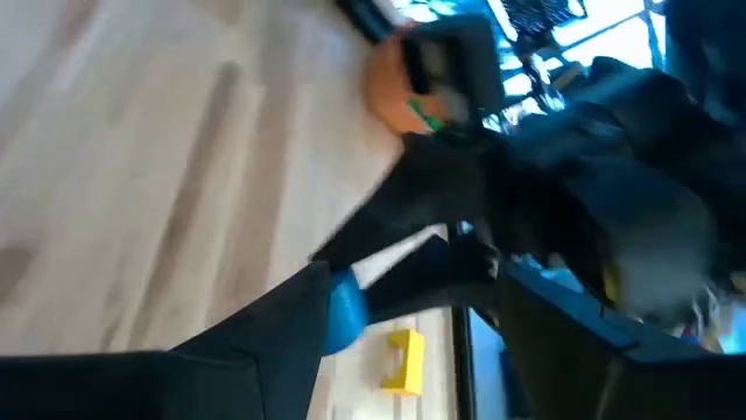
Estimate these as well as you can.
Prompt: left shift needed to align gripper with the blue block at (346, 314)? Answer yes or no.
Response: yes

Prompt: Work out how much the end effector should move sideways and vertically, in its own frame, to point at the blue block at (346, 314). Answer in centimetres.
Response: left by 2.4; down by 3.8

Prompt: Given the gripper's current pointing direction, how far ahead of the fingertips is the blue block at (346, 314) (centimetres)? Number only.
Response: 3.4

